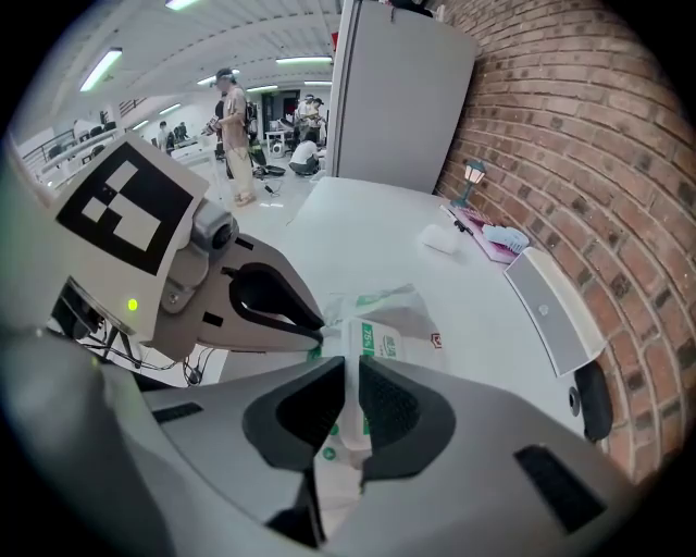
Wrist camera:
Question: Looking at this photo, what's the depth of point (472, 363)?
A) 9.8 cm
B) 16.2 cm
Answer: B) 16.2 cm

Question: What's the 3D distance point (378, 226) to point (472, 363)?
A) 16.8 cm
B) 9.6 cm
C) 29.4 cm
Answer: C) 29.4 cm

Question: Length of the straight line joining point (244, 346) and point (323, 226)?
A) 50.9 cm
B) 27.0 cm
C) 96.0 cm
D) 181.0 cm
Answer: B) 27.0 cm

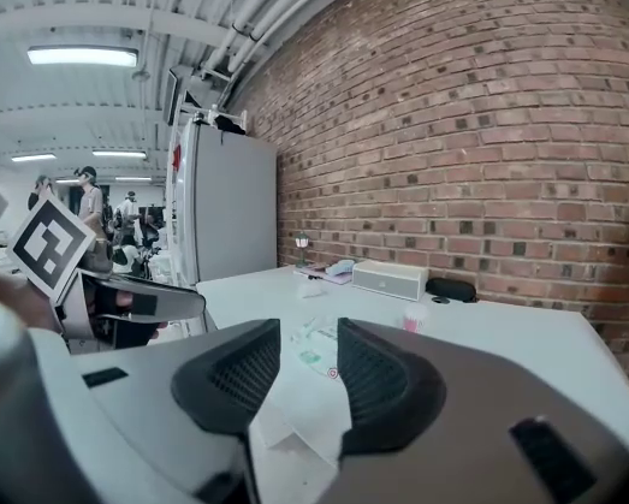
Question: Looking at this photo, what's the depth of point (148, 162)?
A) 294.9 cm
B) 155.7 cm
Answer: A) 294.9 cm

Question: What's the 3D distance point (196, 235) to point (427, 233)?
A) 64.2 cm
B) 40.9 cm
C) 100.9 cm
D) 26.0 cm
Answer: C) 100.9 cm

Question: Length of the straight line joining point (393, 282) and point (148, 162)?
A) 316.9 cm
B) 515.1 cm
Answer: B) 515.1 cm

